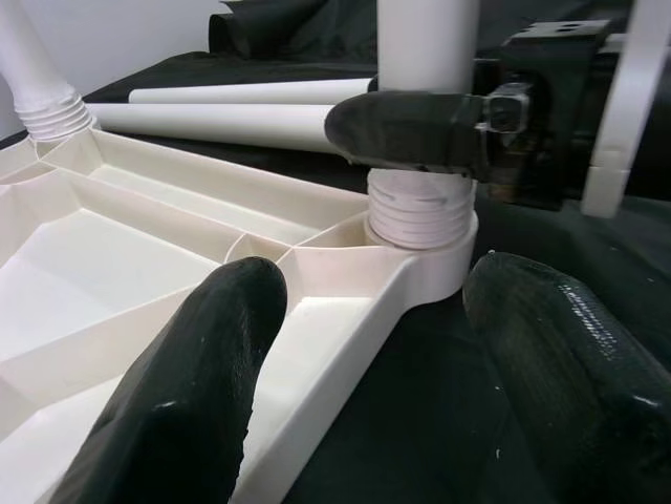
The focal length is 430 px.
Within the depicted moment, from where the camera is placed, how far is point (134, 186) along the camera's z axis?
308 millimetres

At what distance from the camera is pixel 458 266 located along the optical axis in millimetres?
195

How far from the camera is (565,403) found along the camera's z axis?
6.4cm

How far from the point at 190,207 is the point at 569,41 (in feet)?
0.763

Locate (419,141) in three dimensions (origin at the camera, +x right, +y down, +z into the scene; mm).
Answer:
(27, -37, 143)

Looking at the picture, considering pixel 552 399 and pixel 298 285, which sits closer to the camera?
pixel 552 399

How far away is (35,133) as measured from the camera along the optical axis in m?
0.315

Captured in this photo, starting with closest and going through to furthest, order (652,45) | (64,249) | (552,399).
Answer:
1. (552,399)
2. (652,45)
3. (64,249)

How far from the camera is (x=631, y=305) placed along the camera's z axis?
17.9 cm

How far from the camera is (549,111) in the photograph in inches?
5.01

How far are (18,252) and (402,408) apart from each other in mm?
240

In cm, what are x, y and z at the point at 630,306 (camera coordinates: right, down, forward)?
(12.3, 2.3, 17.8)

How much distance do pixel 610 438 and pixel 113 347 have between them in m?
0.170

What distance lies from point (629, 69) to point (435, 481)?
0.133 m

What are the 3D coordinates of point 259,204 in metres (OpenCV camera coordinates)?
(-0.051, -0.030, 0.265)

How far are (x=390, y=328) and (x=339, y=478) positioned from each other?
0.065 metres

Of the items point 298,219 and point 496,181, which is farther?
point 298,219

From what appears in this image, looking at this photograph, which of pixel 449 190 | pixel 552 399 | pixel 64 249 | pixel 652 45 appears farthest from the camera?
pixel 64 249

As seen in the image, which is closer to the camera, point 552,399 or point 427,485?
point 552,399

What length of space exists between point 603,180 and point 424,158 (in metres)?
0.055

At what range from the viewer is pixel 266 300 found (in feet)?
0.294

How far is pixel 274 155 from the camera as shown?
0.324 m

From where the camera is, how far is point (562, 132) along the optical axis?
0.128 m
